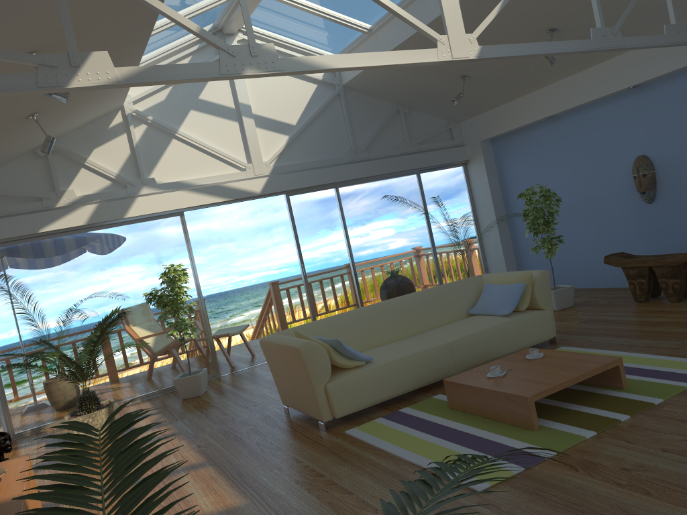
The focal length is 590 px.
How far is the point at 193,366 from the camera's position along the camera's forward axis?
686cm

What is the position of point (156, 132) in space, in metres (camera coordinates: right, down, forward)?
(-2.14, -1.43, 6.81)

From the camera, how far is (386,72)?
7.35 m

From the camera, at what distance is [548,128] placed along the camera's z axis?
24.8 feet

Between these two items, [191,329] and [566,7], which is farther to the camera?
[191,329]

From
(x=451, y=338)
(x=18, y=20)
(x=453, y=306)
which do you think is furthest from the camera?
(x=453, y=306)

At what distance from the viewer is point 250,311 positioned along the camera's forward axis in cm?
1384

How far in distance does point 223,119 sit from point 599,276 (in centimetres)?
498

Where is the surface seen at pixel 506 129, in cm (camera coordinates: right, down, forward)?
(217, -171, 792)

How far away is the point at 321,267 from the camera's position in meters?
7.60

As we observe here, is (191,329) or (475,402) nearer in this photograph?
(475,402)

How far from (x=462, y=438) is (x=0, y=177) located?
17.4 ft

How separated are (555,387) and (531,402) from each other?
0.20 meters

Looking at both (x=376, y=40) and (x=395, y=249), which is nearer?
(x=376, y=40)

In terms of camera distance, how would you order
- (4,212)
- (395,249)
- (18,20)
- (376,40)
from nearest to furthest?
(18,20)
(4,212)
(376,40)
(395,249)

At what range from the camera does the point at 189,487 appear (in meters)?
3.64

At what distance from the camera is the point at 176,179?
6.88m

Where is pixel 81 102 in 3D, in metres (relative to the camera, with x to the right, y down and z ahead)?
(-2.46, -1.45, 5.59)

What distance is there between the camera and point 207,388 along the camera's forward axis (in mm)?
6434

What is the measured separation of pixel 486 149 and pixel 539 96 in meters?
1.28

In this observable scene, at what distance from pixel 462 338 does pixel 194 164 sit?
12.9 ft

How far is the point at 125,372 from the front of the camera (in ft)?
21.4

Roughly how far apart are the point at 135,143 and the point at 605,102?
5.33 metres
